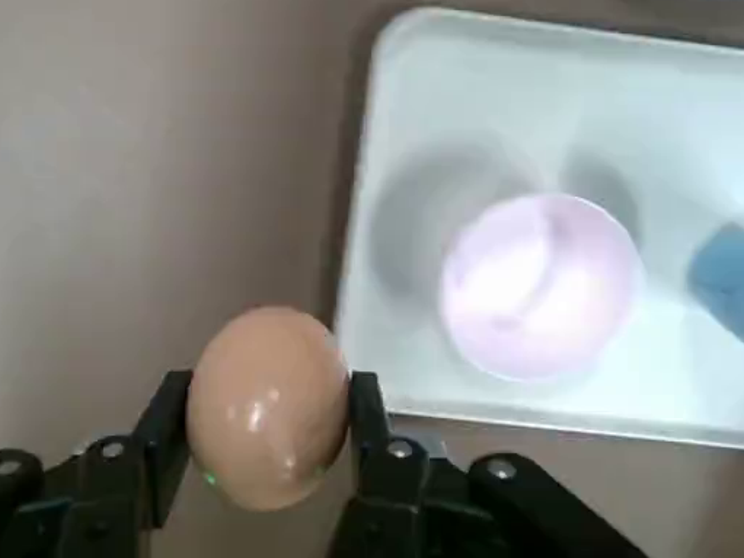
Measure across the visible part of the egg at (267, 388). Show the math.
Physical size: about 4.9 cm
Endpoints: (267, 306), (267, 510)
Size in pixels = 510 - 306 = 204 px
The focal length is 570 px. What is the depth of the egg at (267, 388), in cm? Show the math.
Depth = focal length * physical size / size in pixels = 570 * 4.9 / 204 = 13.7 cm
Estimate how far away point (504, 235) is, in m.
0.37
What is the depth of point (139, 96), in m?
0.35
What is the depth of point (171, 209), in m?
0.37
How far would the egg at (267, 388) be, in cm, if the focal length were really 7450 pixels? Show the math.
Depth = focal length * physical size / size in pixels = 7450 * 4.9 / 204 = 178.9 cm
